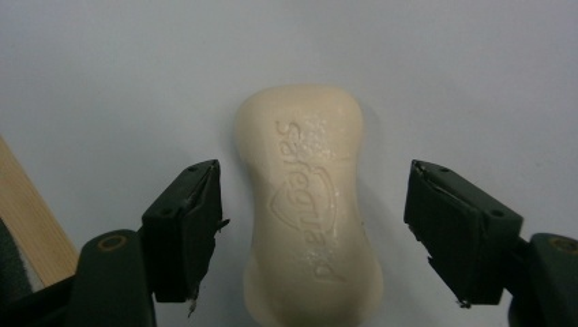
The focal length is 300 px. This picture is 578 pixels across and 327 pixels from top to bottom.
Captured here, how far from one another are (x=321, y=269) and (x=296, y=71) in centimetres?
9.0

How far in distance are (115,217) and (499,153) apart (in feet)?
0.584

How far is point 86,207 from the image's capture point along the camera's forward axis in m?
0.134

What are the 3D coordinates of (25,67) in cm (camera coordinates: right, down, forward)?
(-12.7, -4.6, 14.2)

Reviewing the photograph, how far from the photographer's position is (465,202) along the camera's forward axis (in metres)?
0.074

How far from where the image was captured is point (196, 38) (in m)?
0.144

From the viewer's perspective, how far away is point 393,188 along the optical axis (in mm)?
134

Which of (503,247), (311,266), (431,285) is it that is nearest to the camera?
(503,247)

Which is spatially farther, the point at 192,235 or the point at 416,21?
the point at 416,21

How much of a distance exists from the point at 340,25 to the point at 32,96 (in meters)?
0.152

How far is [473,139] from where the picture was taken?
137mm

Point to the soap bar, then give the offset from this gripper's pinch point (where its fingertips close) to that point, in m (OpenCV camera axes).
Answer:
(308, 205), offset (-0.002, 0.008, -0.011)

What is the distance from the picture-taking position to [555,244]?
2.50 inches

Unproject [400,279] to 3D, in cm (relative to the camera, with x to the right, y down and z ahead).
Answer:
(4.9, 5.1, 12.9)

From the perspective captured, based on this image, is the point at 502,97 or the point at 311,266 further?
the point at 502,97

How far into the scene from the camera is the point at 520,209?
0.132m

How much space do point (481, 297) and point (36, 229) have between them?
17.2 centimetres

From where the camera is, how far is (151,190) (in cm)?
13.5
